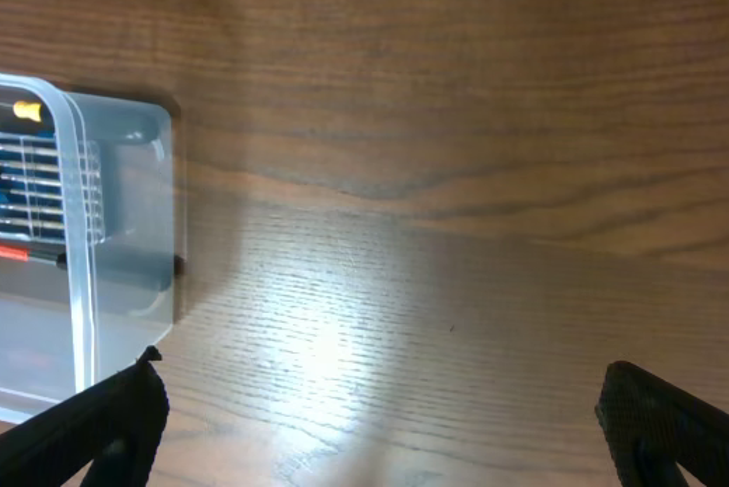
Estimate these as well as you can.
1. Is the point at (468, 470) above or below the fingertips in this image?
below
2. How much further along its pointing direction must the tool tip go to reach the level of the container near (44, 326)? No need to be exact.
9 inches
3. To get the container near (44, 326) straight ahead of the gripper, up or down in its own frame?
down
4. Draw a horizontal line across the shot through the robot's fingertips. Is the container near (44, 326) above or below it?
above
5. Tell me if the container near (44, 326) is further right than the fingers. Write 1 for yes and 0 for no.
0
